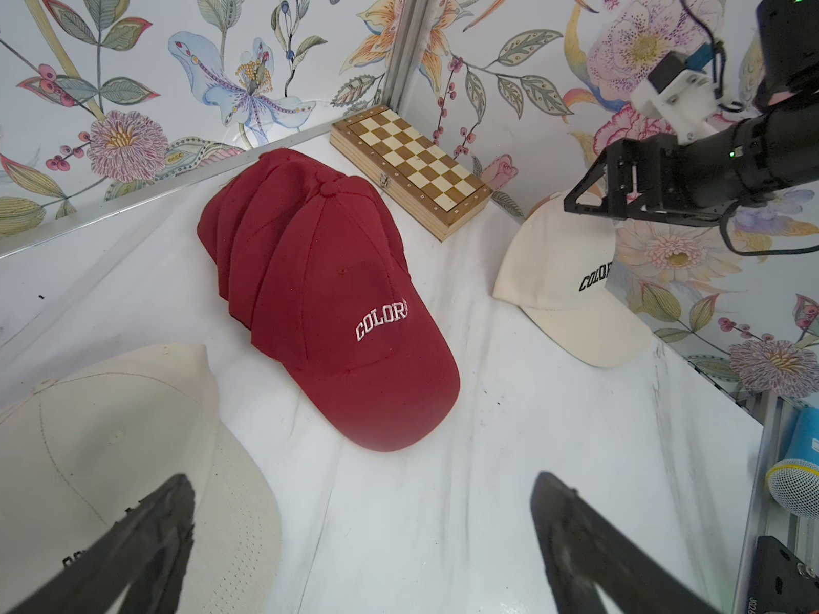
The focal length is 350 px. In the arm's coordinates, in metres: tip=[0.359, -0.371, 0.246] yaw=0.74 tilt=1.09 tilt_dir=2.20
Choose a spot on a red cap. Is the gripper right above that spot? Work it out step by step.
Red cap: at (343, 323)
Going straight down, the gripper lands at: (305, 536)
Offset right in the picture: about 0.014 m
Offset up in the picture: about 0.143 m
Picture right, in the arm's axes = (cos(yaw), sin(yaw)) = (cos(0.74), sin(0.74)) = (0.738, 0.674)
Picture up, in the arm's axes = (-sin(yaw), cos(yaw)) = (-0.674, 0.738)
Move = offset right * picture right + offset up * picture up = 0.014 * (0.738, 0.674) + 0.143 * (-0.674, 0.738) = (-0.086, 0.115) m
New position = tip + move = (0.359, -0.371) + (-0.086, 0.115) = (0.273, -0.256) m
Length of the move = sqrt((-0.086)^2 + 0.115^2) = 0.144 m
Lined up (within 0.02 m)? 0.144 >= 0.02, so no
